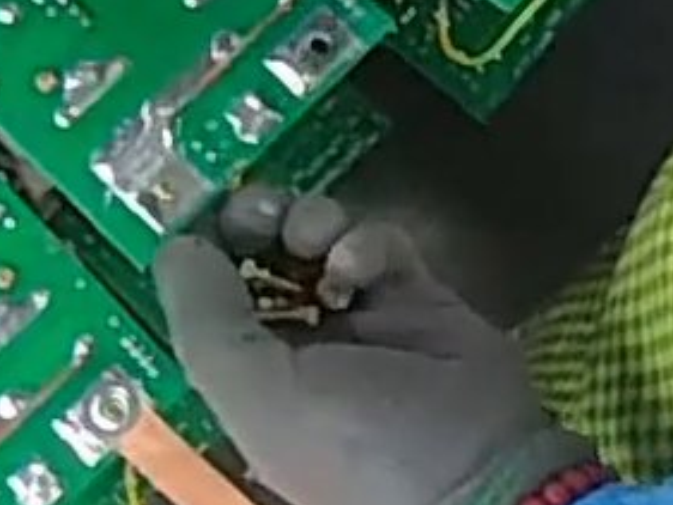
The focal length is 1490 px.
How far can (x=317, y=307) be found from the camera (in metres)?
0.460

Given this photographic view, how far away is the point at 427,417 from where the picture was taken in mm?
412

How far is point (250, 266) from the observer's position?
18.21 inches

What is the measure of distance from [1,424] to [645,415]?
0.204 m

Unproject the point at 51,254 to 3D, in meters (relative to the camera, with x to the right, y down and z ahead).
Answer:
(-0.086, 0.001, 0.446)

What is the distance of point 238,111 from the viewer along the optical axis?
0.458 metres

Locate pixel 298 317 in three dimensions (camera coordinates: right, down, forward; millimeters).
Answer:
(-12, 20, 460)

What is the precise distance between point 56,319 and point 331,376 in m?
0.088

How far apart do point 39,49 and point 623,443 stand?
227 mm

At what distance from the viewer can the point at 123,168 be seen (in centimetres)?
45.1

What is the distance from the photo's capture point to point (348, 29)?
46.6 centimetres

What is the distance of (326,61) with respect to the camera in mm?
463

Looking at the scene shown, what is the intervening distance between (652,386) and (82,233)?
0.187m

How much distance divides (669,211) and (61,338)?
0.196 metres

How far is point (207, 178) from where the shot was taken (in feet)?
1.489

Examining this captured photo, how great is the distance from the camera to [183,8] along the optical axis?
462 mm

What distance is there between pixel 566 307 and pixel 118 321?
0.266 metres

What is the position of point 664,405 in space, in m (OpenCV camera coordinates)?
(0.102, 0.048, 0.478)
